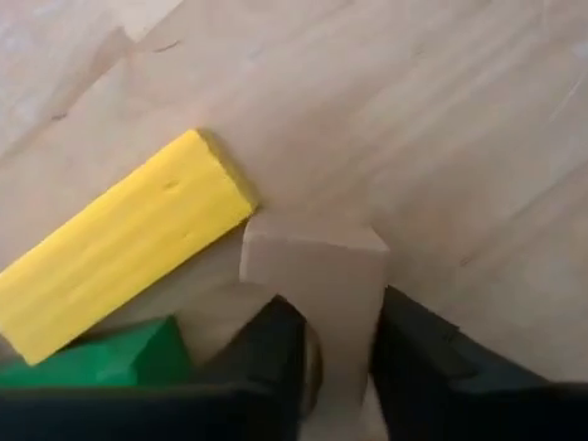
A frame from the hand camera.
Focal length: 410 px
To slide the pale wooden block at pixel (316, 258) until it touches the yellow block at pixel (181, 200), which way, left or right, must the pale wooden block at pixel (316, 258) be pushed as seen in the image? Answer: Left
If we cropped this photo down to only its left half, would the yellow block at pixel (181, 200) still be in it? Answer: Yes
